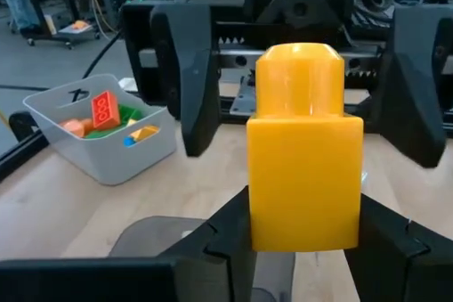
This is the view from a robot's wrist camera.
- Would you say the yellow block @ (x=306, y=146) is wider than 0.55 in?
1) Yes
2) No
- 1
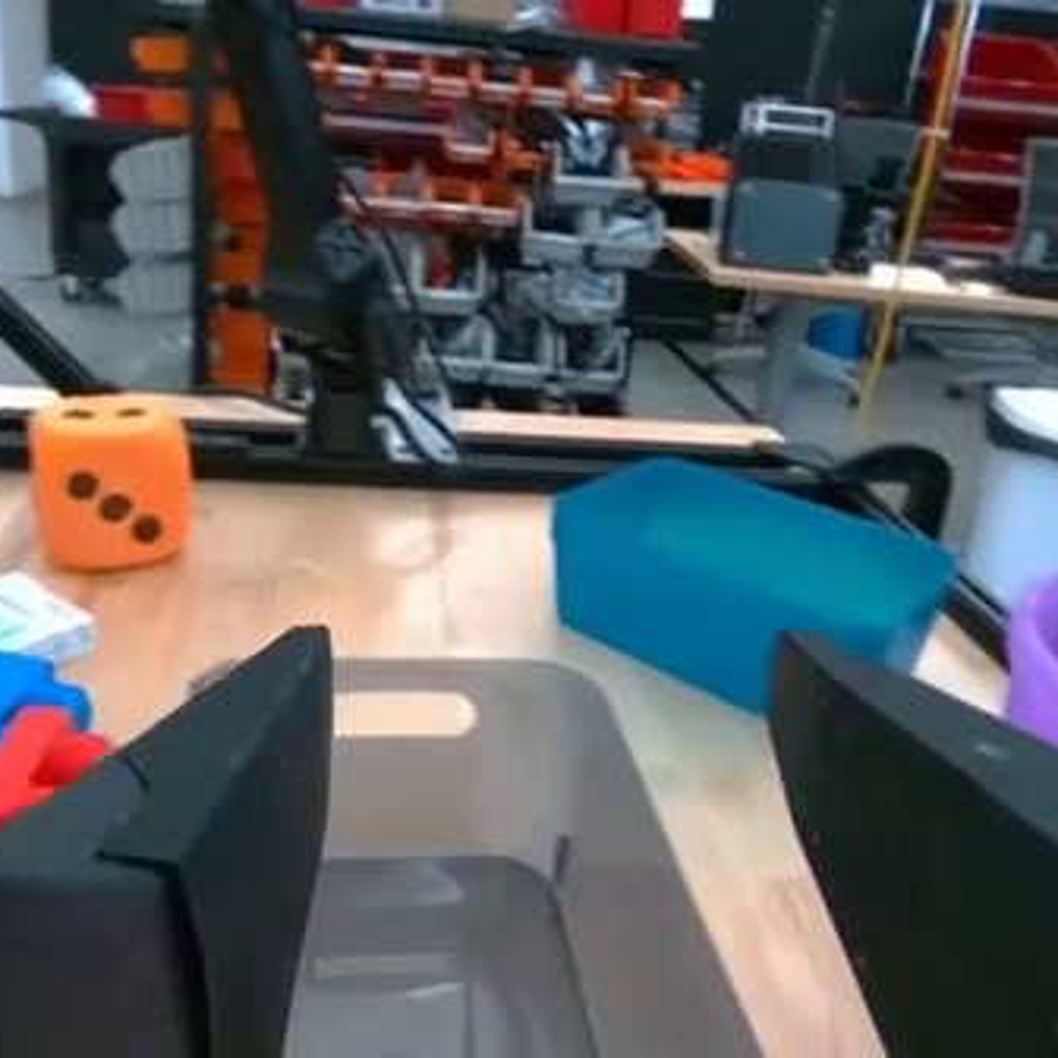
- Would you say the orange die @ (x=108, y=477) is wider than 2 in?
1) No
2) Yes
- 2
